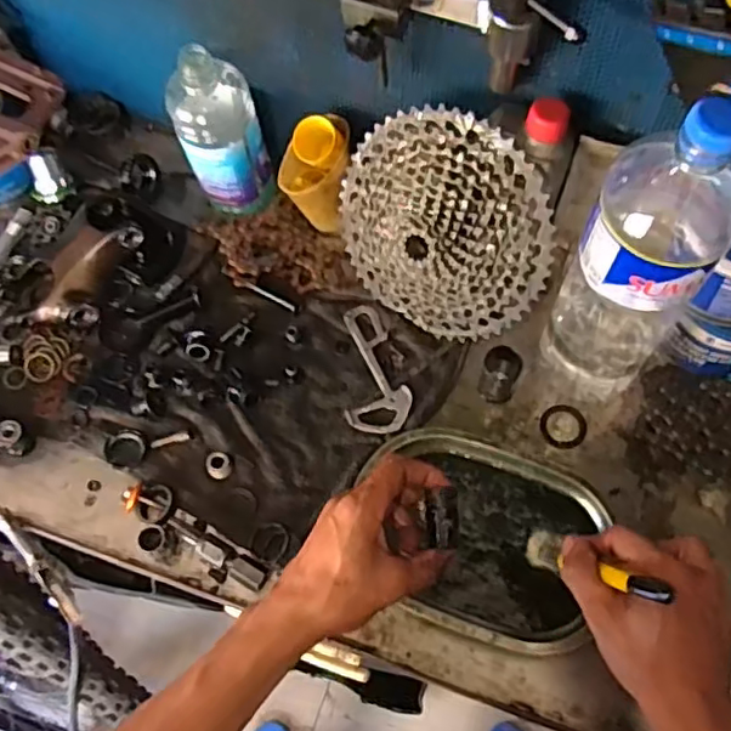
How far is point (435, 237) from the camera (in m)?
0.581
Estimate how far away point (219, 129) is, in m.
0.629
